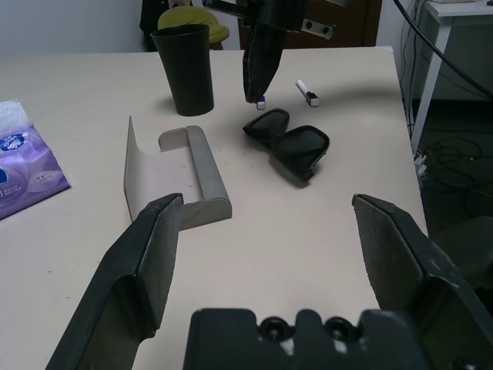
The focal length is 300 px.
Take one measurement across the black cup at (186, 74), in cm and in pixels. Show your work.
True size ≈ 13.3 cm
Opposite edges: (179, 26), (193, 115)
Apparent size = √((193 - 179)² + (115 - 26)²) = 90 px
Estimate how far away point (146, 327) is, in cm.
8.6
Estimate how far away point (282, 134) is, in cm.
34.1
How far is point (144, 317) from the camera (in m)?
0.09
